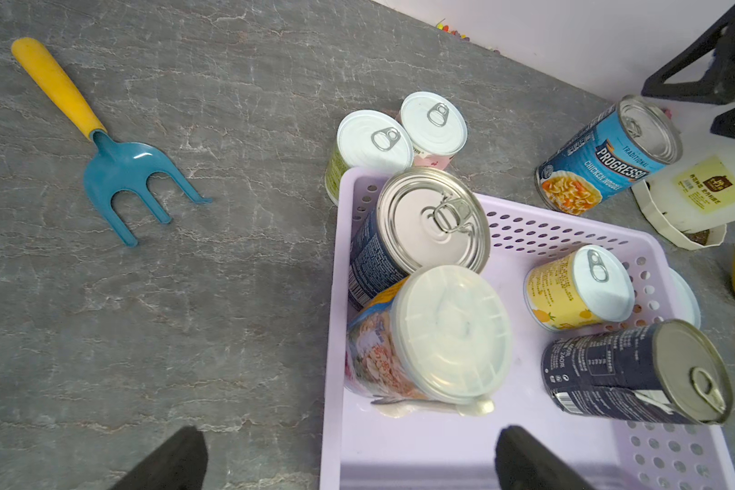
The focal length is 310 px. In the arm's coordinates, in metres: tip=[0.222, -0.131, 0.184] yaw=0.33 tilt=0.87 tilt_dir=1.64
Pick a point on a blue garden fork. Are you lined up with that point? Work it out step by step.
Blue garden fork: at (122, 165)
Spot straight below the gripper: (284, 412)
Error right in the picture ≈ -0.155 m
Error up in the picture ≈ 0.189 m
Picture right, in the arm's axes = (cos(yaw), sin(yaw)) = (cos(0.33), sin(0.33)) = (0.946, 0.324)
Picture up, in the arm's axes = (-sin(yaw), cos(yaw)) = (-0.324, 0.946)
Move = error right · picture right + error up · picture up = -0.155 · (0.946, 0.324) + 0.189 · (-0.324, 0.946) = (-0.208, 0.129) m
Target = tip + move = (0.222, -0.131) + (-0.208, 0.129) = (0.014, -0.002) m
Distance to move = √((-0.208)² + 0.129²) = 0.245 m
Lined up (within 0.02 m)? 0.245 ≥ 0.02, so no
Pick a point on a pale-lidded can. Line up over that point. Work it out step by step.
Pale-lidded can: at (373, 142)
Spot straight below the gripper: (284, 412)
Error right in the picture ≈ 0.061 m
Error up in the picture ≈ 0.217 m
Picture right, in the arm's axes = (cos(yaw), sin(yaw)) = (cos(0.33), sin(0.33)) = (0.946, 0.324)
Picture up, in the arm's axes = (-sin(yaw), cos(yaw)) = (-0.324, 0.946)
Move = error right · picture right + error up · picture up = 0.061 · (0.946, 0.324) + 0.217 · (-0.324, 0.946) = (-0.013, 0.225) m
Target = tip + move = (0.222, -0.131) + (-0.013, 0.225) = (0.209, 0.094) m
Distance to move = √((-0.013)² + 0.225²) = 0.225 m
Already lined up (within 0.02 m)? 0.225 ≥ 0.02, so no
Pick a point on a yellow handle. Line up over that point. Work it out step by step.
Yellow handle: at (31, 53)
Spot straight below the gripper: (284, 412)
Error right in the picture ≈ -0.240 m
Error up in the picture ≈ 0.274 m
Picture right, in the arm's axes = (cos(yaw), sin(yaw)) = (cos(0.33), sin(0.33)) = (0.946, 0.324)
Picture up, in the arm's axes = (-sin(yaw), cos(yaw)) = (-0.324, 0.946)
Move = error right · picture right + error up · picture up = -0.240 · (0.946, 0.324) + 0.274 · (-0.324, 0.946) = (-0.316, 0.181) m
Target = tip + move = (0.222, -0.131) + (-0.316, 0.181) = (-0.094, 0.050) m
Distance to move = √((-0.316)² + 0.181²) = 0.364 m
Already lined up (within 0.02 m)? 0.364 ≥ 0.02, so no
